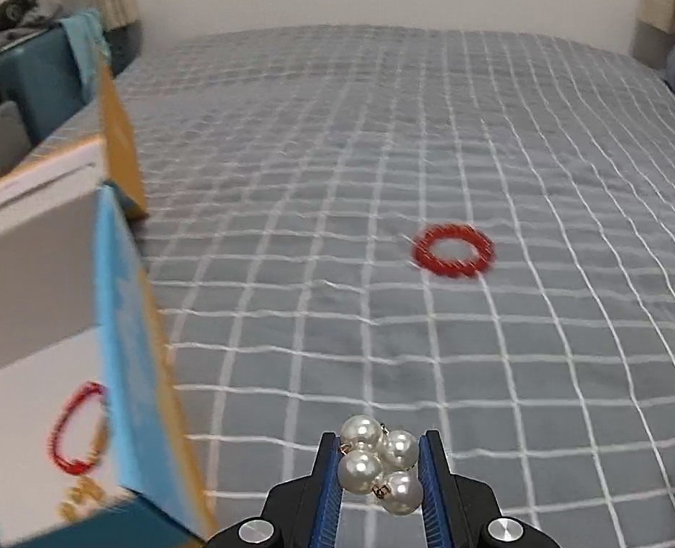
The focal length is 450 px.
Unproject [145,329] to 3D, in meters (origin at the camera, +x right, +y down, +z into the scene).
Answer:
(-0.121, 0.031, 0.260)

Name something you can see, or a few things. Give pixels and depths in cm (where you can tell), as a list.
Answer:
- grey checked bedspread (455, 158): 56.2 cm
- red bead bracelet (453, 248)

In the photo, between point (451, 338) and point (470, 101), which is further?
point (470, 101)

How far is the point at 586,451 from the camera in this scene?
9.09 inches

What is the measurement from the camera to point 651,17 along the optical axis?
0.812 meters

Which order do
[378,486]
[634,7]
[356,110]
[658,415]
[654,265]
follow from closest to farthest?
[378,486], [658,415], [654,265], [356,110], [634,7]

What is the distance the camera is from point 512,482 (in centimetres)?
22.4

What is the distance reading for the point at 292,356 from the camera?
30.7 cm

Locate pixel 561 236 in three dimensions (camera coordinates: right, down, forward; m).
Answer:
(0.223, -0.044, 0.409)

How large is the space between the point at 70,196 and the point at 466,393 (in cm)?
30.4

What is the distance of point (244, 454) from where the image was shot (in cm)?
25.0

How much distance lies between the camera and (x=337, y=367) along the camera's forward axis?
0.300 m

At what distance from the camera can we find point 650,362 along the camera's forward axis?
0.277m

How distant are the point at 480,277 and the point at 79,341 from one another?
1.121ft

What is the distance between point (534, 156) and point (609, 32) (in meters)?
0.819

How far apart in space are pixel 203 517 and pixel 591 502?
22.1 centimetres

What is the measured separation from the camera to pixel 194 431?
10.42 inches

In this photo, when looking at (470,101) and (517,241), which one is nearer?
(517,241)
